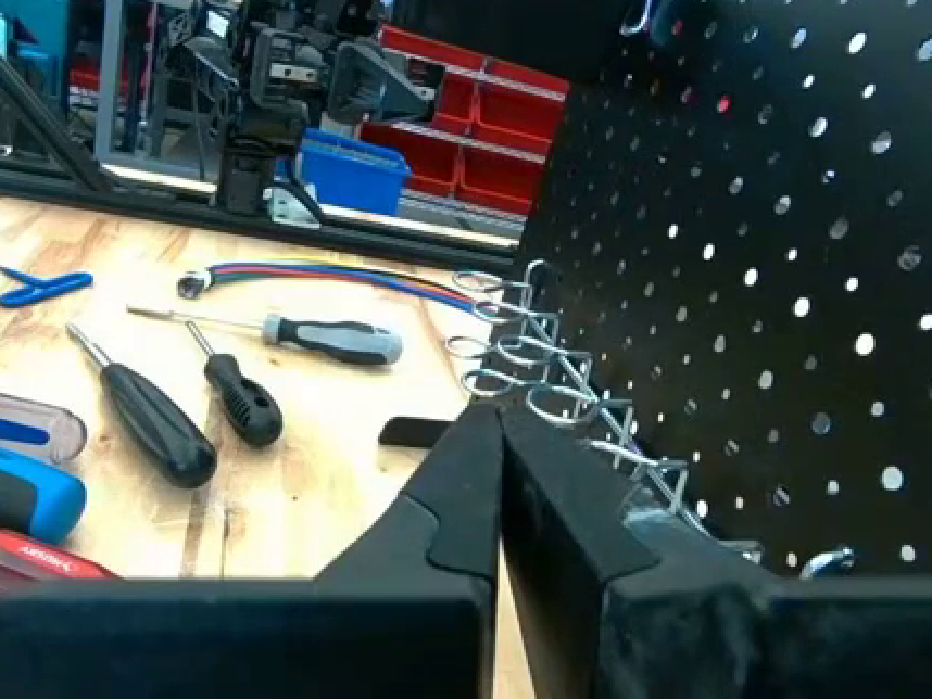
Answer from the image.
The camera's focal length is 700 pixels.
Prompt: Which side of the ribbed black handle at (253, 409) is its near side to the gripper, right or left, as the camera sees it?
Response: Right.

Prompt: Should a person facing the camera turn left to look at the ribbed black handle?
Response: No.

